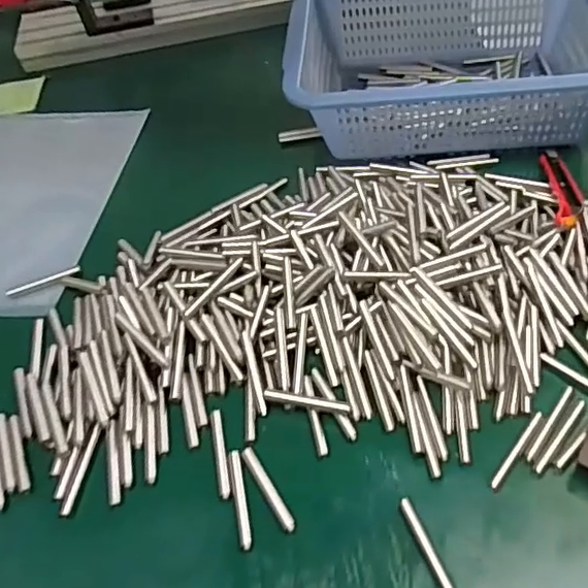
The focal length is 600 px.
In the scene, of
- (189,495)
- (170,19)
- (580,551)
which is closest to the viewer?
(580,551)

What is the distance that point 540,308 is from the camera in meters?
0.414

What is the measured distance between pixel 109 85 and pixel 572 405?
0.623 m

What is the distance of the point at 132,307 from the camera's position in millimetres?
471

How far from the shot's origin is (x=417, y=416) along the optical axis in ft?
1.275

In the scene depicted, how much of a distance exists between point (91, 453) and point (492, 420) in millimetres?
261

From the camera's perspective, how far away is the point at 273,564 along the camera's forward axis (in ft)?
1.178

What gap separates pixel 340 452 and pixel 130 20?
2.026ft

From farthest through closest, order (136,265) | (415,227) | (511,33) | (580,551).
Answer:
(511,33) → (136,265) → (415,227) → (580,551)

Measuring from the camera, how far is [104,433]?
427mm

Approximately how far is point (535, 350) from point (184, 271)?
27.7cm

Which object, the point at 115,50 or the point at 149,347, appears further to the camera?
the point at 115,50

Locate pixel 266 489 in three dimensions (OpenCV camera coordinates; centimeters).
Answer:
(-1.5, 11.7, 38.2)

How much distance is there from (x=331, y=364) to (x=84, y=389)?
0.172 m

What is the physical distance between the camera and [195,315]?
1.484 feet

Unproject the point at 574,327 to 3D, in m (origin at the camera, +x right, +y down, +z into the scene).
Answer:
(0.198, 0.024, 0.406)

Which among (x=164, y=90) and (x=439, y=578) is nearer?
(x=439, y=578)

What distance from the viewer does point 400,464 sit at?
1.236 ft

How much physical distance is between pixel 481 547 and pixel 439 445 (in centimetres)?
6.1

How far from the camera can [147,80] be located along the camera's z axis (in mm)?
727

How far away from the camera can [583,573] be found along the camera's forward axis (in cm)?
32.5

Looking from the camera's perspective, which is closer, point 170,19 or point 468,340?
point 468,340

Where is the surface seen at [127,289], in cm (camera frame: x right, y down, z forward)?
(-12.6, -0.5, 48.5)
